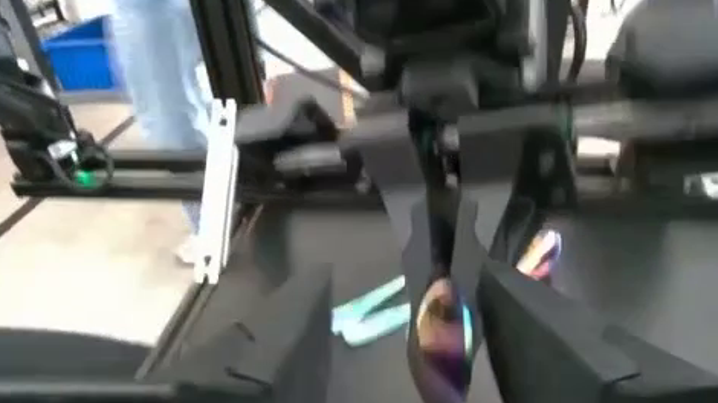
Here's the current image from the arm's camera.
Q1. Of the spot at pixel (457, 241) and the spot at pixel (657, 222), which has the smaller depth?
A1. spot at pixel (457, 241)

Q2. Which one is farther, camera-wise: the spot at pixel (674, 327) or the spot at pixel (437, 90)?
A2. spot at pixel (674, 327)

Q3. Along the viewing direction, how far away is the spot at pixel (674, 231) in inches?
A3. 15.4

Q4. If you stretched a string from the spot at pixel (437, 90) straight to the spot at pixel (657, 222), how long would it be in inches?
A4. 13.0

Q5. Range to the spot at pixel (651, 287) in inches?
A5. 13.6

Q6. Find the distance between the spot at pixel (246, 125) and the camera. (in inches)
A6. 7.9

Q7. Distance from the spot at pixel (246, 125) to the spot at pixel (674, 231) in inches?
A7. 14.1

